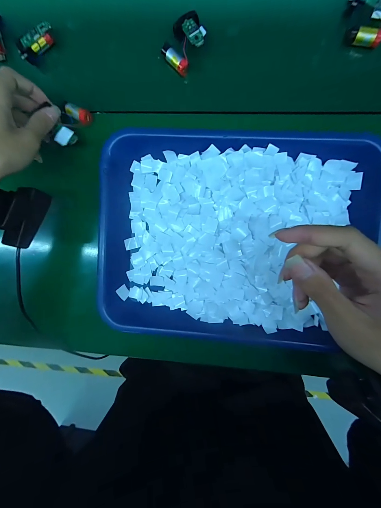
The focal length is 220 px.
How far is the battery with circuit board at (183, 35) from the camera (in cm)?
26.3
